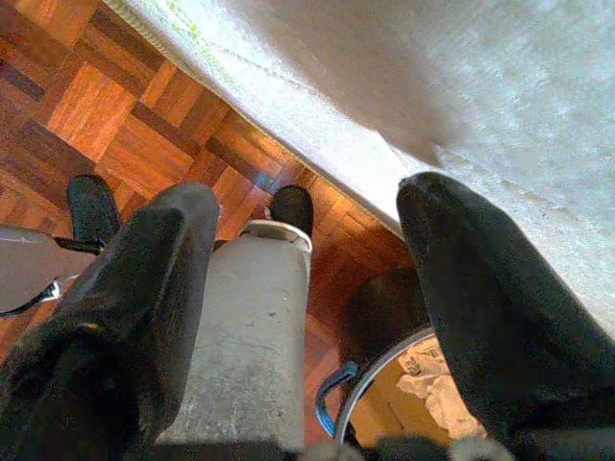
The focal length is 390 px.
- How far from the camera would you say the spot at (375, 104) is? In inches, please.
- ~4.2 inches.
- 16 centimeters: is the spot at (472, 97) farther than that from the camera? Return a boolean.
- False
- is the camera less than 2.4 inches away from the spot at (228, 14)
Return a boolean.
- False
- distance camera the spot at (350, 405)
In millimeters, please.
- ~351 millimeters.
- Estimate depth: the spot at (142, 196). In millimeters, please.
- ~655 millimeters.
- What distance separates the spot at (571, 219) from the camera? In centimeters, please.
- ~9.5 centimeters.
